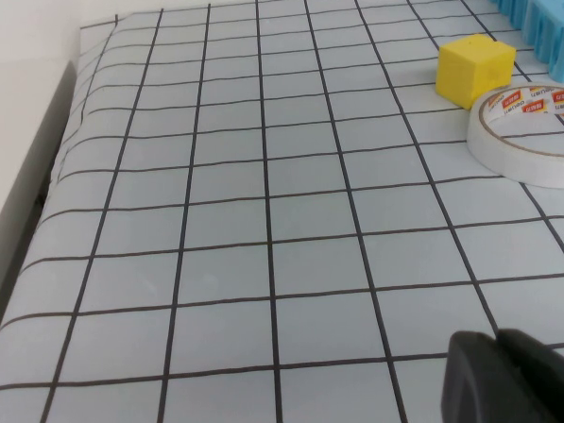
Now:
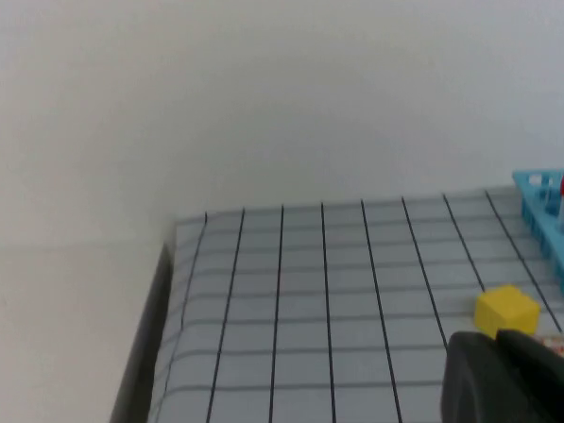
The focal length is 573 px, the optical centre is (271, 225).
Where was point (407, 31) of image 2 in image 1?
out of view
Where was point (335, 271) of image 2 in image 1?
[271, 57]
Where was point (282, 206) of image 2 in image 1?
[209, 4]
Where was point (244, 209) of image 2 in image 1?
[162, 9]
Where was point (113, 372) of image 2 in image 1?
[1, 179]
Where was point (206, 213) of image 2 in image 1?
[117, 16]
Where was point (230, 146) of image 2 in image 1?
out of view
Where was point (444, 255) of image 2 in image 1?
[400, 34]
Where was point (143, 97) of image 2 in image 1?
out of view
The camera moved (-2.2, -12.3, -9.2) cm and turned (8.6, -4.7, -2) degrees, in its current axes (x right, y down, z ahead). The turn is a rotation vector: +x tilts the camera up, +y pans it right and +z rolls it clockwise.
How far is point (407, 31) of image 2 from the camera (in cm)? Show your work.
Match in image 1: out of view, so can't triangulate
Depth by eye ≈ 62.9 cm
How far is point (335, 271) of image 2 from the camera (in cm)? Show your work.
Match in image 1: (271, 57)
Lens distortion: small
Corrected for the turn = (271, 57) rotated by (-8.6, 4.7, 2) degrees = (322, 148)
Shift in y = 148 - 271 = -123 px
Pixels from centre = 148 - 225 = -77 px
Depth = (focal length · move down - pixels from centre · move ahead) / shift = (573 · (-12.3) - (-77) · (-9.2)) / (-123) = (-7047.9 - 708.4) / (-123) = -7756.3 / (-123) = 63.1 cm
